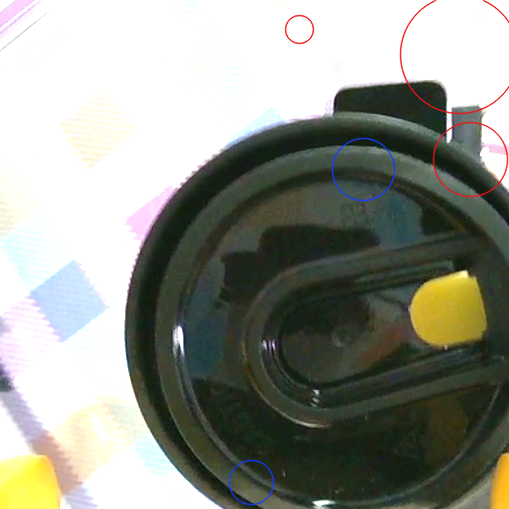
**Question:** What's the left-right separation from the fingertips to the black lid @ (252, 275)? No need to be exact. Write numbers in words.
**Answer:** Left four millimetres.

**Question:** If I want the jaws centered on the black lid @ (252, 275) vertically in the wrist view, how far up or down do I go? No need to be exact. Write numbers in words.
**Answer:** Up thirty-two millimetres.

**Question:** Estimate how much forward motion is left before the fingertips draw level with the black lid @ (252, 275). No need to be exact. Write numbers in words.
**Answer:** Twenty millimetres.

